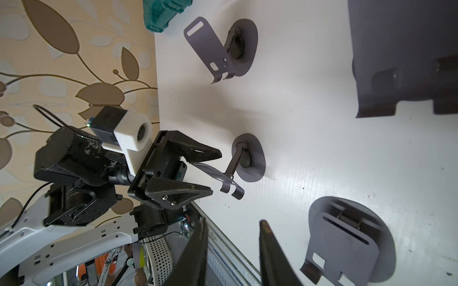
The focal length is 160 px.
Input: Sideways adjustment for the phone stand at (248, 160) (mm)?
Output: right by 27
Input: The phone stand at (248, 160) — depth (mm)? Leave out the unit.
Output: 278
